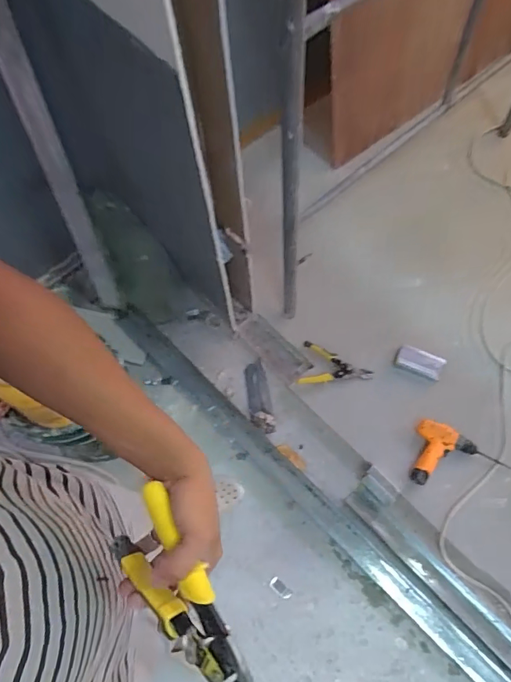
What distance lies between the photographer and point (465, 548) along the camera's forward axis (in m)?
1.167

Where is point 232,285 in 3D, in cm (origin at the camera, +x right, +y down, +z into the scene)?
(-6.2, -14.9, 151.1)

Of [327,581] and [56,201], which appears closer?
[327,581]

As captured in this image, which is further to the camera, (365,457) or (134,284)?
(134,284)

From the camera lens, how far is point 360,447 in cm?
134.5

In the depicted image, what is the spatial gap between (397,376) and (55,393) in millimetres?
1207

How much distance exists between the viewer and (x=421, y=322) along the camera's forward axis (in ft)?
4.863

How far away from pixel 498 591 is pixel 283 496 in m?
0.684

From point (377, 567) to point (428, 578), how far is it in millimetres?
155

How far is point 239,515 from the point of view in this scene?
4.221 feet

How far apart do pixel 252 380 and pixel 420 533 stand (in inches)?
28.23

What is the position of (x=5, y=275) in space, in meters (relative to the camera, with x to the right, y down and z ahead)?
(-0.184, -0.041, 0.380)

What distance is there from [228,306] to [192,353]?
0.203 meters

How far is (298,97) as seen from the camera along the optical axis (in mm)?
946

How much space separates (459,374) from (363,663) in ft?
2.986

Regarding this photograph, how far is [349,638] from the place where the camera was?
108.4cm

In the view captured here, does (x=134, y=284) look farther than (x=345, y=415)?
Yes

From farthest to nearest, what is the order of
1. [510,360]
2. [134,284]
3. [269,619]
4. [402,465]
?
[134,284], [510,360], [402,465], [269,619]

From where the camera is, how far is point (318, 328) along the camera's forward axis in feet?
5.279

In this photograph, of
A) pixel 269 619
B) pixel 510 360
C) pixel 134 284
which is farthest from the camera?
pixel 134 284

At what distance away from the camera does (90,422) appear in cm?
40.0

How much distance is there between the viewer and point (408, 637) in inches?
42.29

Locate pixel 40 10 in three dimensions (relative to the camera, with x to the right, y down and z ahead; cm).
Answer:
(-46.1, -69.9, 125.2)
